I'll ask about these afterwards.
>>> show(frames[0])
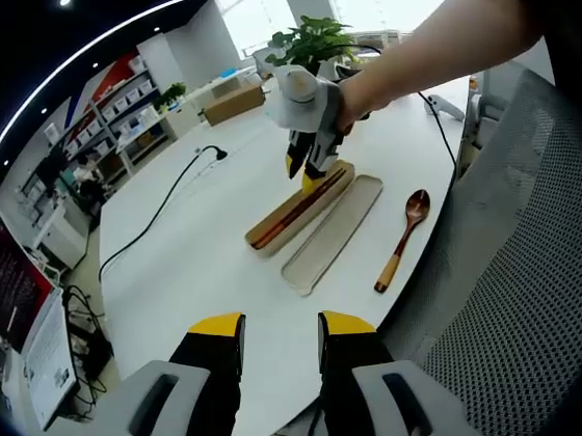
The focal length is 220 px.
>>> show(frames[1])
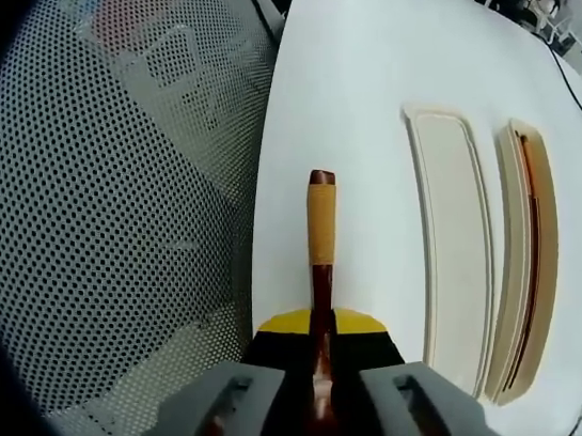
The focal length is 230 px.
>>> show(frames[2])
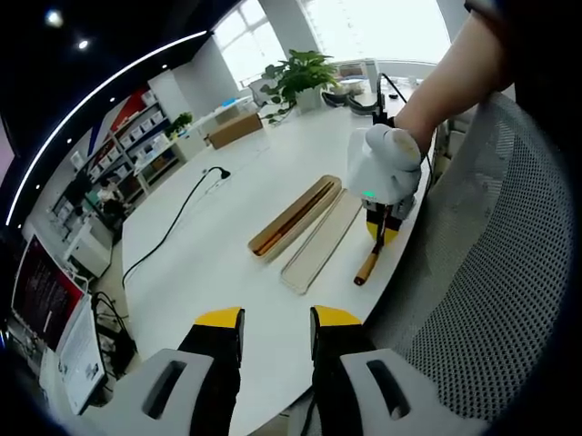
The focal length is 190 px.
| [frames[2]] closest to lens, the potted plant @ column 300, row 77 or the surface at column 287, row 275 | The surface at column 287, row 275. |
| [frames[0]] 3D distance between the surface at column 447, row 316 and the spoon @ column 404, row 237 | 13 cm. |
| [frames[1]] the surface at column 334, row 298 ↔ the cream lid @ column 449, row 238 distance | 8 cm. |
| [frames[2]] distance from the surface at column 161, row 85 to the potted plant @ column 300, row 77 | 538 cm. |
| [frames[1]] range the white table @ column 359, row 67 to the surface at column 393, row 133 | 7 cm. |
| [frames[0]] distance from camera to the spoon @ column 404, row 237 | 28 cm. |
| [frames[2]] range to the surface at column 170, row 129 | 274 cm. |
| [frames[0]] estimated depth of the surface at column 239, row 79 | 273 cm. |
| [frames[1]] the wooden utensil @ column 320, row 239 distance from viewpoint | 12 cm. |
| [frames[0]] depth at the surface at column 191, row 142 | 90 cm. |
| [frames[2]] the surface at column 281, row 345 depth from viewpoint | 23 cm. |
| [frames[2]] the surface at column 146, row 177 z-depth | 391 cm. |
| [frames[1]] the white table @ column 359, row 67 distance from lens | 15 cm. |
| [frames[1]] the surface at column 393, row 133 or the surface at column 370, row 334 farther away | The surface at column 393, row 133. |
